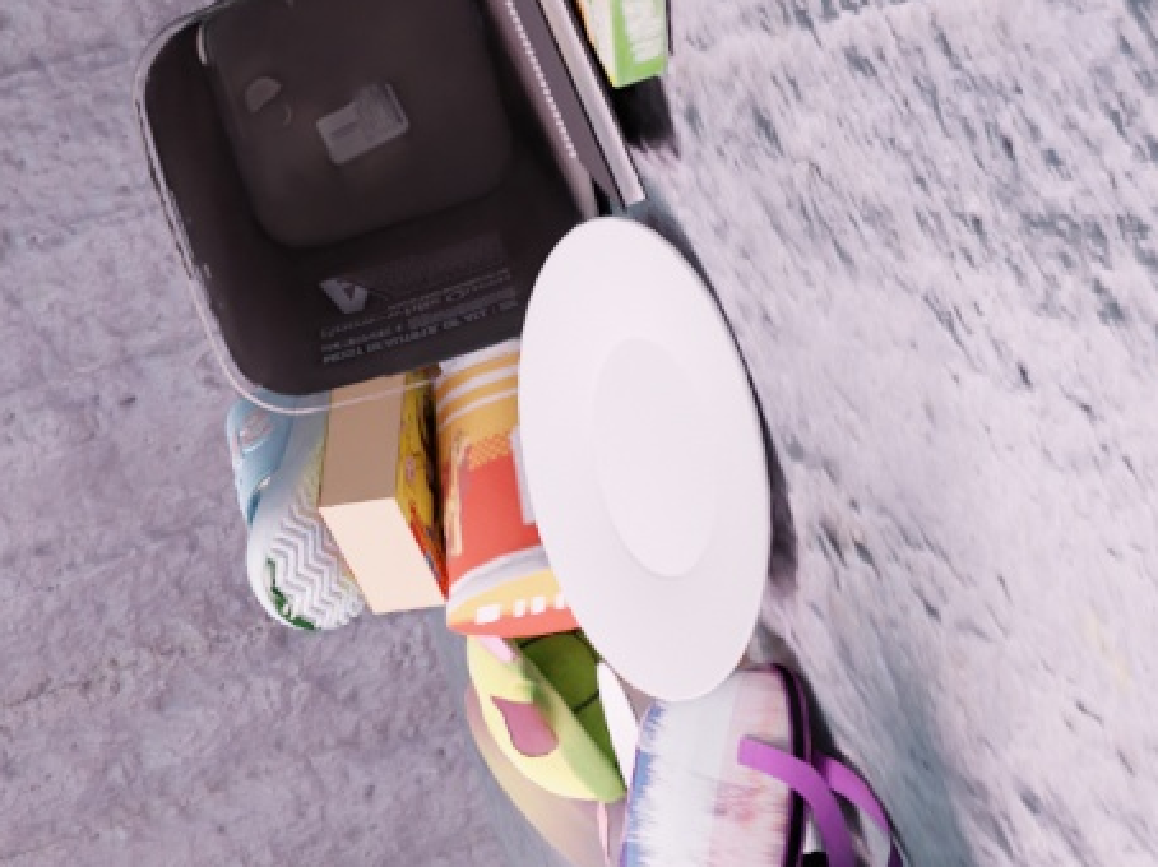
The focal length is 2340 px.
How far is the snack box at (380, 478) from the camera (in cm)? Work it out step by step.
Opposite edges: (369, 380), (385, 613)
Physical size ≈ 11.9 cm
Apparent size = √((385 − 369)² + (613 − 380)²) = 234 px
Distance from the camera = focal length × physical size / apparent size = 2340 × 11.9 / 234 = 119.0 cm
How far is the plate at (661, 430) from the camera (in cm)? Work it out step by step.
Opposite edges: (587, 219), (694, 697)
Physical size ≈ 21.0 cm
Apparent size = √((694 − 587)² + (697 − 219)²) = 490 px
Distance from the camera = focal length × physical size / apparent size = 2340 × 21.0 / 490 = 100.3 cm
